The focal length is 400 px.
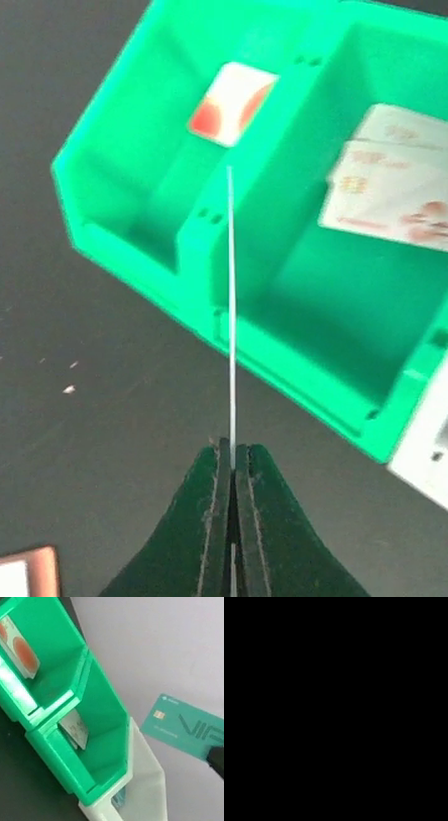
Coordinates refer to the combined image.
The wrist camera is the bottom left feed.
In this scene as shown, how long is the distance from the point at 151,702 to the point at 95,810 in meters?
0.406

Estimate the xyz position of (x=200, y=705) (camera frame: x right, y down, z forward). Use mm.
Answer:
(169, -5, 808)

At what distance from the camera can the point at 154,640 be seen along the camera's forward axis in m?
0.869

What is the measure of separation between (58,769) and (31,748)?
1.65 inches

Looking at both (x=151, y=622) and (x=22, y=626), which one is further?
(x=151, y=622)

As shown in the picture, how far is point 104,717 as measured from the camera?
60.1 cm

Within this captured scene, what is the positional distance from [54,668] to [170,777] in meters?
0.377

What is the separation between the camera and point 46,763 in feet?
1.505

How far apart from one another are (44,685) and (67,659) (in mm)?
59

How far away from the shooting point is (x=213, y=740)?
0.429 metres

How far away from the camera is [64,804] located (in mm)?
473

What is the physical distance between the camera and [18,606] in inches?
20.73

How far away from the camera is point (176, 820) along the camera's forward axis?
2.562ft

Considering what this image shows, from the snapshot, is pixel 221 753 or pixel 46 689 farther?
pixel 46 689

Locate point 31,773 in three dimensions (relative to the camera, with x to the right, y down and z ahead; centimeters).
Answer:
(-9.1, 7.2, 43.8)

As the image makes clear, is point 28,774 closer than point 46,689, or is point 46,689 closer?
point 28,774

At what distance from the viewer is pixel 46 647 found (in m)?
0.558
